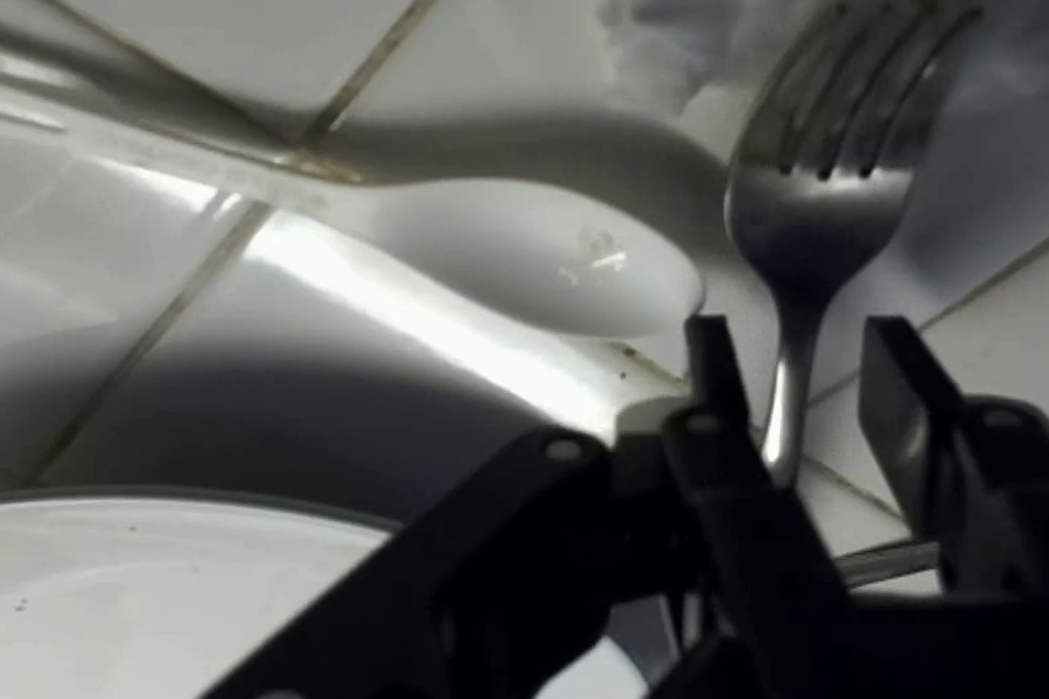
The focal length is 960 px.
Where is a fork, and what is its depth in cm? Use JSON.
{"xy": [835, 137], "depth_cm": 14.0}
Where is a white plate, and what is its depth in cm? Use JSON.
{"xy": [41, 613], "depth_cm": 21.8}
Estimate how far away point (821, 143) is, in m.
0.141
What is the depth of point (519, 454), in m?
0.119
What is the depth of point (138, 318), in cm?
17.5
